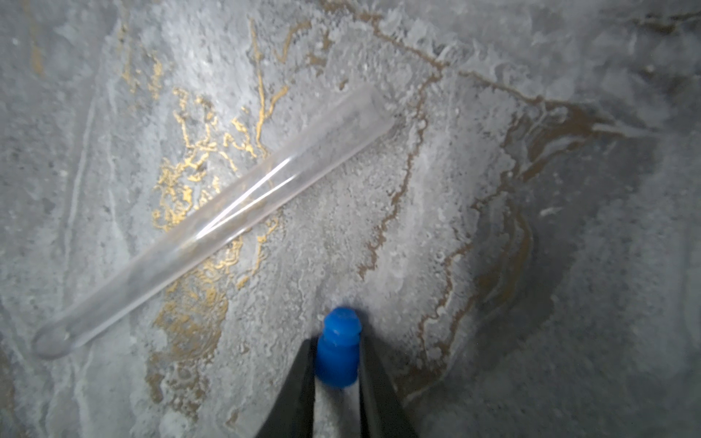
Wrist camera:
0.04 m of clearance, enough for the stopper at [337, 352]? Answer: yes
